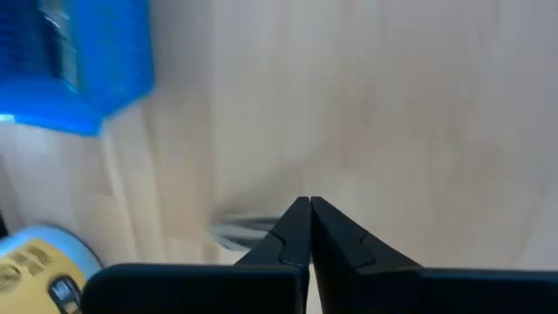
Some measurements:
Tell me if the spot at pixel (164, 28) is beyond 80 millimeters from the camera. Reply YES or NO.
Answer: YES
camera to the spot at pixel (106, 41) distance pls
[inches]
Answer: Somewhere near 5 inches.
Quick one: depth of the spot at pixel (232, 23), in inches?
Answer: Roughly 6 inches from the viewpoint.
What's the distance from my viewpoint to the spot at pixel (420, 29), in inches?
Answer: It's 5 inches away.
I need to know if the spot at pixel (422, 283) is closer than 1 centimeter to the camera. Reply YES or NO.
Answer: NO
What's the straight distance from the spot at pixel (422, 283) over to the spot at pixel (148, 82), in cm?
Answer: It comes to 18 centimeters.
